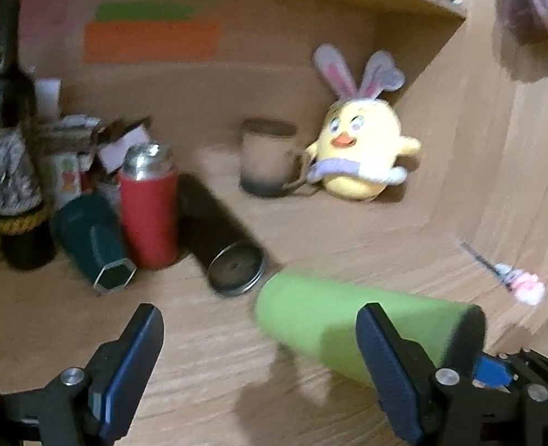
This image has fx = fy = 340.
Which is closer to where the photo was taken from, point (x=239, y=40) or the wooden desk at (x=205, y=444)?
The wooden desk at (x=205, y=444).
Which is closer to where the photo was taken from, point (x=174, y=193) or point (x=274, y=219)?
Point (x=174, y=193).
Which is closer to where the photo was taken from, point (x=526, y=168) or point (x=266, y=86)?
Point (x=526, y=168).
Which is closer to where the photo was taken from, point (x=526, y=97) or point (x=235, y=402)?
Point (x=235, y=402).
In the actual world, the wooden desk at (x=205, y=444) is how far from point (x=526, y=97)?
Around 21.4 inches.
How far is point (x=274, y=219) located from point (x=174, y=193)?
Around 7.7 inches.
